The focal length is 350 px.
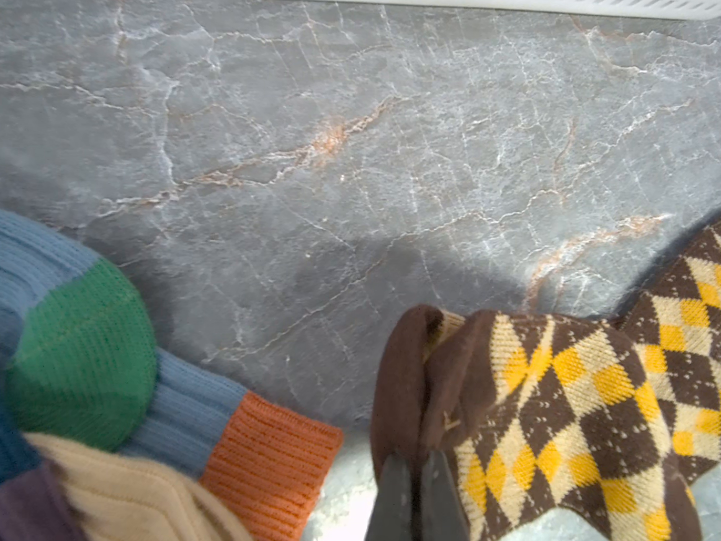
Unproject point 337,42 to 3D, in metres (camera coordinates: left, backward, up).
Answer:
(0.009, -0.161, 0.095)

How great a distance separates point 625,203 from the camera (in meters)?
0.172

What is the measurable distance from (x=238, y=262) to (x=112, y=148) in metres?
0.060

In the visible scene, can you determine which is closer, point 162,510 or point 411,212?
point 162,510

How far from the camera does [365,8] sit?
0.165 meters

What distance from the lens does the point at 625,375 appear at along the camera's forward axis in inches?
5.59

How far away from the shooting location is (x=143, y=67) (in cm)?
15.0

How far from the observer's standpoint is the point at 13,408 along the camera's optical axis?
0.116 m

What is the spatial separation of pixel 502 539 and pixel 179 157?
198 millimetres

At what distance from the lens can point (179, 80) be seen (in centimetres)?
15.1

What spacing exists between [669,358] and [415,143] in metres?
0.159

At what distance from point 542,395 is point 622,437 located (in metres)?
0.038

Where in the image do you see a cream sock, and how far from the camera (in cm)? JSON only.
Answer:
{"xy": [152, 514], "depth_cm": 11.5}

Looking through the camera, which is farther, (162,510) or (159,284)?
(159,284)

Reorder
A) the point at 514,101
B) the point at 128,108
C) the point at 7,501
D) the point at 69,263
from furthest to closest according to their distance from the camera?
1. the point at 514,101
2. the point at 128,108
3. the point at 69,263
4. the point at 7,501

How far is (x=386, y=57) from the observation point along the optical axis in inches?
6.43

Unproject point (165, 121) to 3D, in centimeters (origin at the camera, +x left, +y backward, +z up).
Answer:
(7.4, -14.9, 5.4)

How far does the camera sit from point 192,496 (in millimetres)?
113
